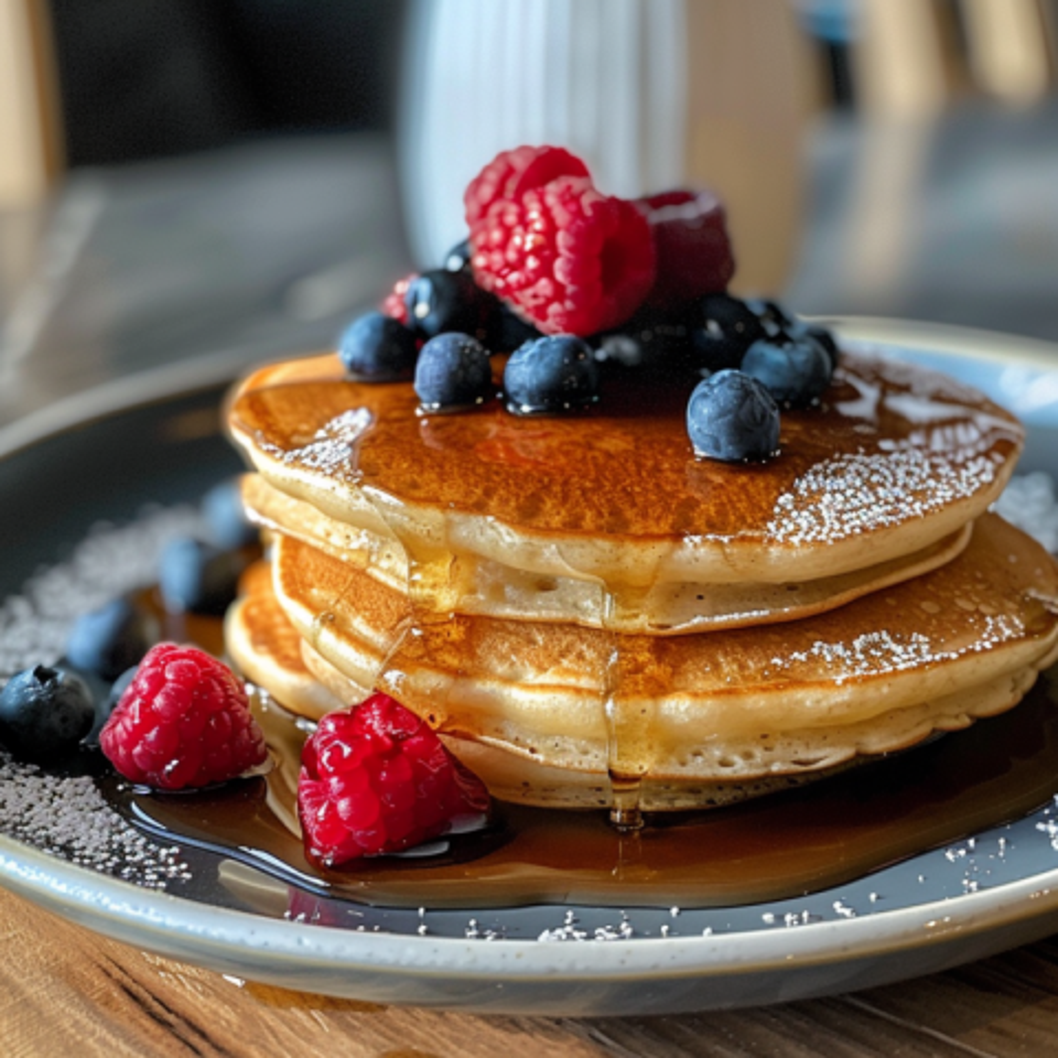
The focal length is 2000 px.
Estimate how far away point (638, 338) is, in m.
0.30
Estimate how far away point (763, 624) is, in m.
0.27
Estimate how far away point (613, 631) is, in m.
0.27
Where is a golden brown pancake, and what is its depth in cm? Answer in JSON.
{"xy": [633, 479], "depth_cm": 27.1}
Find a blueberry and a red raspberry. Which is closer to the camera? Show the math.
Blueberry: pixel (552, 375), depth ≈ 28.5 cm
Red raspberry: pixel (380, 783), depth ≈ 25.3 cm
Depths: 25.3 < 28.5
Closer: red raspberry
